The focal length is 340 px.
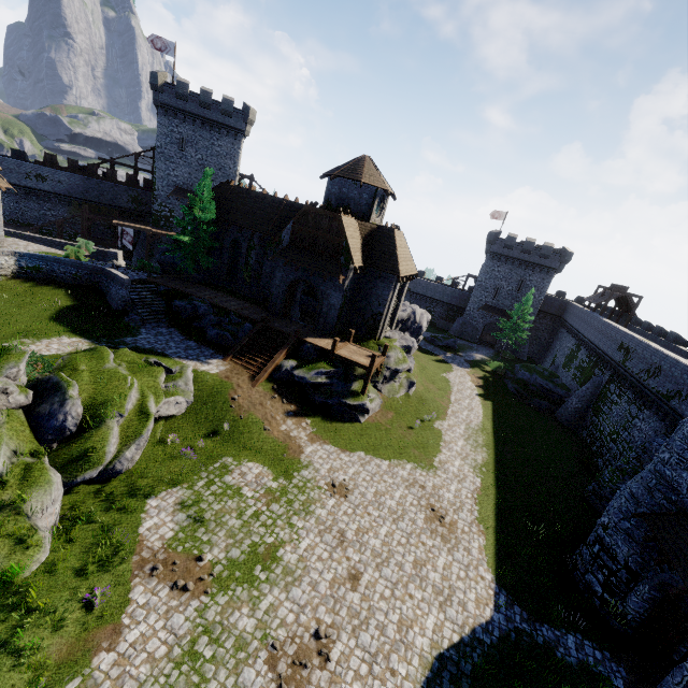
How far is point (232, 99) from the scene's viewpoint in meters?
42.4

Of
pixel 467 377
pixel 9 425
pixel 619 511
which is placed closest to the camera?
pixel 9 425

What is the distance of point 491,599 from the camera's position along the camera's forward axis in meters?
14.6

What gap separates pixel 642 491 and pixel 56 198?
6041 centimetres

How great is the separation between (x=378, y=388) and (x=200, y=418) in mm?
13462

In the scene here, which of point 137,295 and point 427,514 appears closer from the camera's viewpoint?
point 427,514

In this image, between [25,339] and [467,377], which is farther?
[467,377]

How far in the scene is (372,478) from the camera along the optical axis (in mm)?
19266

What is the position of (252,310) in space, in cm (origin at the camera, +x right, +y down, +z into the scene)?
(-760, -280, 2845)

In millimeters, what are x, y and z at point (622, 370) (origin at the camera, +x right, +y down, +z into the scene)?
(23302, 2200, 28734)

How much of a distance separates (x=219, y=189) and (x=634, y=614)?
131 feet

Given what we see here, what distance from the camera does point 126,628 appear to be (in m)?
10.4

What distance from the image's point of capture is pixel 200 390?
67.2 ft

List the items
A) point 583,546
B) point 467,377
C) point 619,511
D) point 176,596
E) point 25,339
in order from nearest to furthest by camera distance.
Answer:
point 176,596 → point 619,511 → point 583,546 → point 25,339 → point 467,377

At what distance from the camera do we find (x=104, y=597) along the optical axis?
35.5ft

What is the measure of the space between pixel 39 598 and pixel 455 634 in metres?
13.8

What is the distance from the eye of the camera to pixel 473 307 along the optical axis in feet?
184

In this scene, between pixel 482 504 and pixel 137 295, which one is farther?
pixel 137 295

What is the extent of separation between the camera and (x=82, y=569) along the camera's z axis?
11305mm

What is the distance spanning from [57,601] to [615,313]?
190 feet

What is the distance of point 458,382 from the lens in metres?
37.1

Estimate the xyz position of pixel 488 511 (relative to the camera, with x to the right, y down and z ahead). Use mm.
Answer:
(8144, 9415, 19375)

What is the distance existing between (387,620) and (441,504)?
7.40 metres
